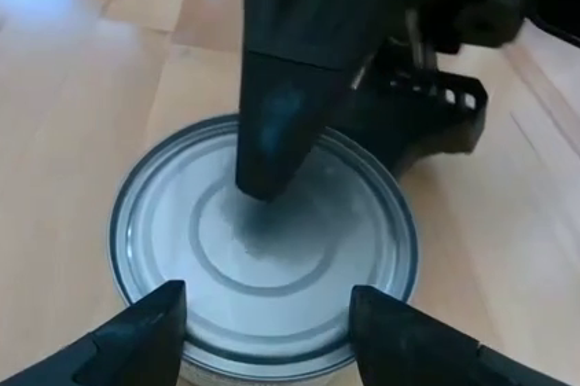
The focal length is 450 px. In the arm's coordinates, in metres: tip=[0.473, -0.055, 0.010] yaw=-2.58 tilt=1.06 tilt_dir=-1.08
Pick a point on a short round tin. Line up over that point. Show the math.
Short round tin: pixel (263, 257)
Going straight down, the gripper lands at: (267, 305)
Offset right in the picture ≈ -0.001 m
Offset up in the picture ≈ 0.011 m
Picture right, in the arm's axes = (cos(yaw), sin(yaw)) = (cos(-2.58), sin(-2.58)) = (-0.846, -0.533)
Picture up, in the arm's axes = (-sin(yaw), cos(yaw)) = (0.533, -0.846)
Move = offset right × picture right + offset up × picture up = -0.001 × (-0.846, -0.533) + 0.011 × (0.533, -0.846) = (0.007, -0.009) m
Goal = tip + move = (0.473, -0.055) + (0.007, -0.009) = (0.480, -0.064) m
Length of the move = √(0.007² + (-0.009)²) = 0.011 m
Lined up before moving (within 0.02 m)? 0.011 < 0.02, so yes
